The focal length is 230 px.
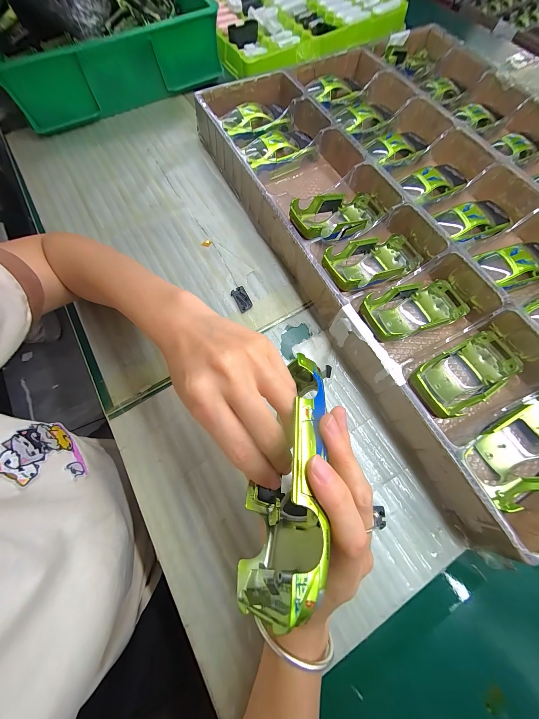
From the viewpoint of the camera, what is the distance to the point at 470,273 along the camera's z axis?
25.2 centimetres

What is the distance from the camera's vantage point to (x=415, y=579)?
20.1cm

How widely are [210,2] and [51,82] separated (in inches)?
10.96

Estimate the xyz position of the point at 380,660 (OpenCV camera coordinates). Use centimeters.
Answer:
(10.8, 29.2, 22.6)

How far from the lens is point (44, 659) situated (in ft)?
0.462

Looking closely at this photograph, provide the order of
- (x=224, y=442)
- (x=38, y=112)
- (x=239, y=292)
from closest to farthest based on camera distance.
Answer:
(x=224, y=442)
(x=239, y=292)
(x=38, y=112)

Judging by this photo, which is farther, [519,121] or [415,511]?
[519,121]

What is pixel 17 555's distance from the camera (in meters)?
0.148

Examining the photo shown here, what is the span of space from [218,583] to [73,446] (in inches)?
6.93

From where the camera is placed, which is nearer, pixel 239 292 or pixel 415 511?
pixel 415 511

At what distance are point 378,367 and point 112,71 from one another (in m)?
0.605

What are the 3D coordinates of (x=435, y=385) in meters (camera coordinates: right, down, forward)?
(0.171, 0.027, 0.241)

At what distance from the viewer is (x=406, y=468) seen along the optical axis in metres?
0.230

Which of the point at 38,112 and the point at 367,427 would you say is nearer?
the point at 367,427

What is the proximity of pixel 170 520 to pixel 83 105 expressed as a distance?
0.636 m

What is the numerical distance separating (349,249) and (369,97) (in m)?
0.348

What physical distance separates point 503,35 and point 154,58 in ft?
4.767

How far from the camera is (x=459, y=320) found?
0.265 meters

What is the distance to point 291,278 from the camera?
302 mm

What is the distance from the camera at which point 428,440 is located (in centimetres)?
19.9

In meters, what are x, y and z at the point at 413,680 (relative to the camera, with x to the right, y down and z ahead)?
(0.132, 0.295, 0.215)

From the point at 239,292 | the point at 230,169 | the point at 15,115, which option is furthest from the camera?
the point at 15,115

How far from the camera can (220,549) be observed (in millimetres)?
208
